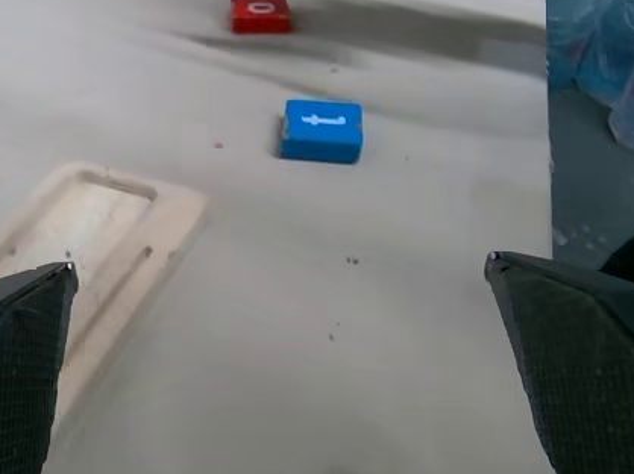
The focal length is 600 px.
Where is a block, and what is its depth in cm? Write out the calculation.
Location: (323, 130)
Edges: (282, 127), (362, 134)
Span in pixels = sqrt((362 - 282)^2 + (134 - 127)^2) = 80 px
Real span ≈ 3.1 cm
Depth = focal length * real span / span in pixels = 600 * 3.1 / 80 = 23.2 cm
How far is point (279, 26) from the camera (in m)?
0.309
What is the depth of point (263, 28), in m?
0.309
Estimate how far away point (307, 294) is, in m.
0.182
